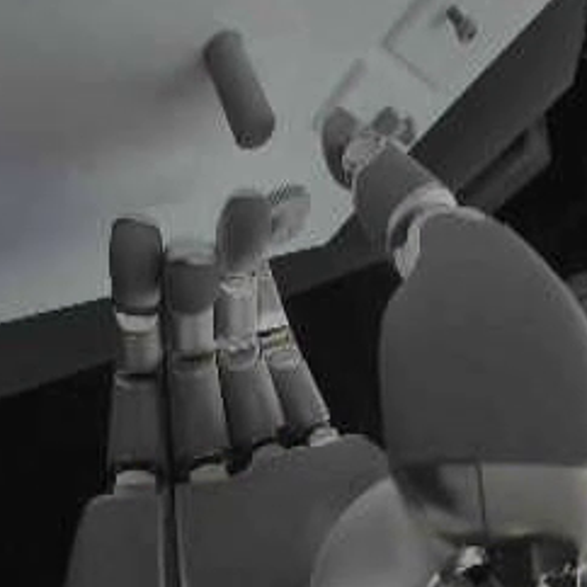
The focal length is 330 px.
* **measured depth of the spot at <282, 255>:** 382mm.
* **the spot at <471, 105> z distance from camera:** 314mm.
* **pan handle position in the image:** Not in view.
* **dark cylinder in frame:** Yes.
